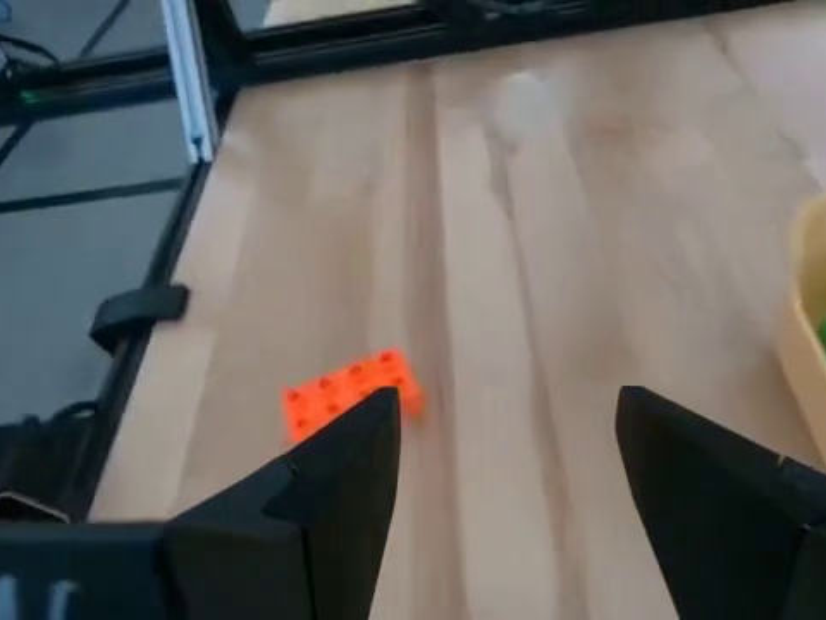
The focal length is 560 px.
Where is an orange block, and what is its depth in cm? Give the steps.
Pixel: (317, 402)
Endpoints: (283, 409), (415, 380)
Apparent size = √((415 - 283)² + (409 - 380)²) = 135 px
True size ≈ 6.4 cm
Depth = focal length · true size / apparent size = 560 · 6.4 / 135 = 26.5 cm
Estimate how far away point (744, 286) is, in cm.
29.2
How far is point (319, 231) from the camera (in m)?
0.366
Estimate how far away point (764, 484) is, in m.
0.065
